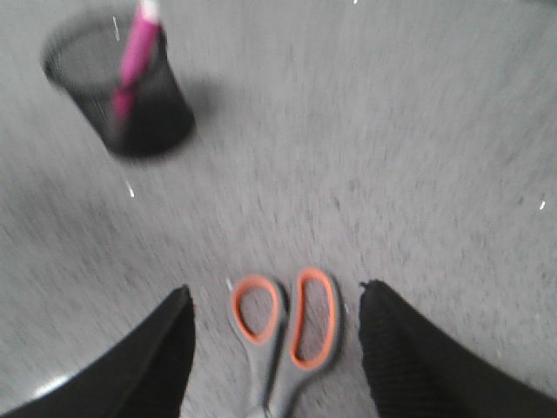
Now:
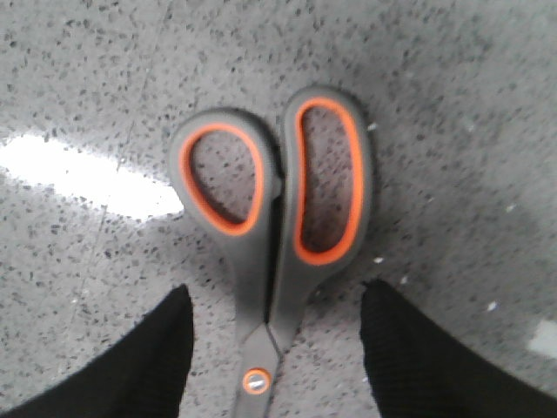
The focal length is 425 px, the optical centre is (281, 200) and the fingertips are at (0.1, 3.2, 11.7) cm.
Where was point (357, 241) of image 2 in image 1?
[330, 355]
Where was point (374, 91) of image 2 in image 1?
[344, 274]
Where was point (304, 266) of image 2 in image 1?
[295, 369]
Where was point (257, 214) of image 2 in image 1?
[270, 330]
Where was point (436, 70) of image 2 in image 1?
[379, 267]
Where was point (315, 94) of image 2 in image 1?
[311, 267]
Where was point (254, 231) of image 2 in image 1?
[267, 341]
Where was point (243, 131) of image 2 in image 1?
[269, 283]
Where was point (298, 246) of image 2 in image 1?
[292, 354]
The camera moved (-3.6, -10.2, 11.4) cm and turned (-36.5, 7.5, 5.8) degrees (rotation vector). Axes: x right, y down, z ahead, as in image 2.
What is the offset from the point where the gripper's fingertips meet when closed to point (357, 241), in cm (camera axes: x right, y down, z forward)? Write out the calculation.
Match in image 1: (330, 355)
Lens distortion: small
With the camera's turn undone = (330, 355) rotated by (36.5, -7.5, -5.8) degrees = (273, 72)
Parallax in y = 72 - 241 = -169 px
Pixels from centre = 72 - 200 = -128 px
Depth = (focal length * move down - pixels from centre * move ahead) / parallax = (425 * (-10.2) - (-128) * 11.4) / (-169) = (-4335 - (-1459.2)) / (-169) = -2875.8 / (-169) = 17.0 cm
Right of the camera = (x - centre x) * depth / focal length = (357 - 281) * 17.0 / 425 = 3.0 cm
Down from the camera = (y - centre y) * depth / focal length = (241 - 200) * 17.0 / 425 = 1.6 cm
From the fingertips = (right, down, depth) - fingertips = (3.0, 1.6, 17.0) - (0.1, 3.2, 11.7) = (2.9, -1.6, 5.3) cm
Between the fingers? no
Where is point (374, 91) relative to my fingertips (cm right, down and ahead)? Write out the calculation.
Match in image 1: (344, 274)
Lens distortion: small
With the camera's turn undone = (344, 274) rotated by (36.5, -7.5, -5.8) degrees = (282, -17)
Parallax in y = -17 - 91 = -108 px
Pixels from centre = -17 - 200 = -217 px
Depth = (focal length * move down - pixels from centre * move ahead) / parallax = (425 * (-10.2) - (-217) * 11.4) / (-108) = (-4335 - (-2473.8)) / (-108) = -1861.2 / (-108) = 17.2 cm
Right of the camera = (x - centre x) * depth / focal length = (374 - 281) * 17.2 / 425 = 3.8 cm
Down from the camera = (y - centre y) * depth / focal length = (91 - 200) * 17.2 / 425 = -4.4 cm
From the fingertips = (right, down, depth) - fingertips = (3.8, -4.4, 17.2) - (0.1, 3.2, 11.7) = (3.7, -7.6, 5.5) cm
Between the fingers? no
